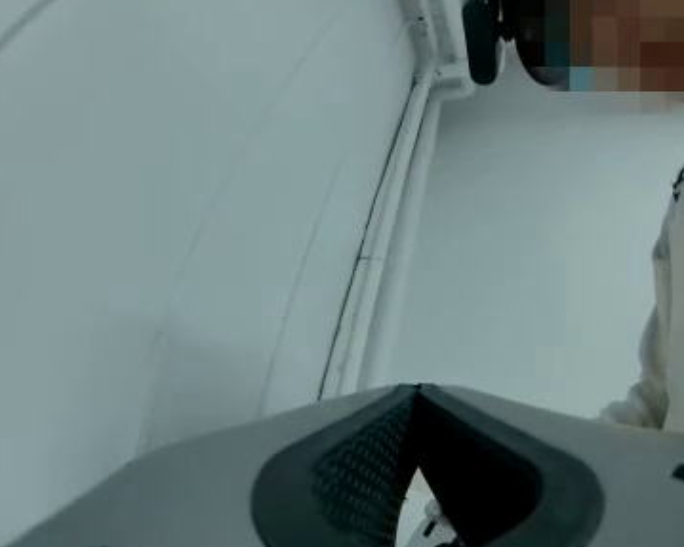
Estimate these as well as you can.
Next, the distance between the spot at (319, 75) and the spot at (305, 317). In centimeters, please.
~71.0 centimeters

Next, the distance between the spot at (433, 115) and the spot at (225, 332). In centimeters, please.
~144.6 centimeters

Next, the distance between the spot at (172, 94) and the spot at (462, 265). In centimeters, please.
~103.7 centimeters

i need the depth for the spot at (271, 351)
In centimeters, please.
It's 71.2 centimeters away.

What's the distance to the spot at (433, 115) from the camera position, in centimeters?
Around 137.4 centimeters.

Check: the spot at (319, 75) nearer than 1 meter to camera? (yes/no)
yes

